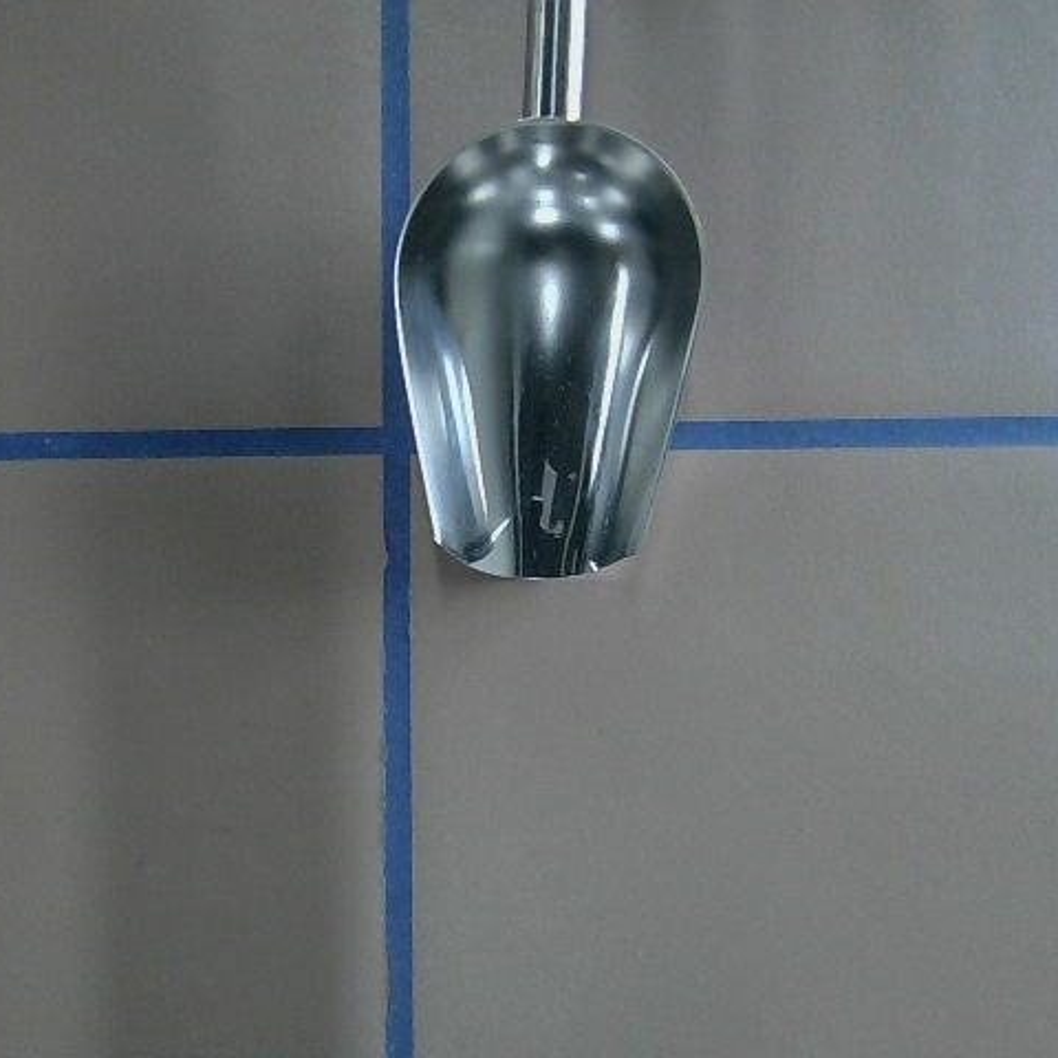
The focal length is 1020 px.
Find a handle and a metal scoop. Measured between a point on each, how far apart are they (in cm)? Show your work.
Handle: pixel (569, 42), depth ≈ 31.1 cm
Metal scoop: pixel (549, 270), depth ≈ 32.7 cm
Difference across the image ≈ 6.5 cm
Depth difference = 32.7 − 31.1 = 1.6 cm
Straight-line distance = √(difference across the image² + depth difference²) = √(6.5² + 1.6²) = 6.7 cm
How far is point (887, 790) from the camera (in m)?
0.353
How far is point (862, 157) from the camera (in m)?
0.354
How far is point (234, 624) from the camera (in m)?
0.365
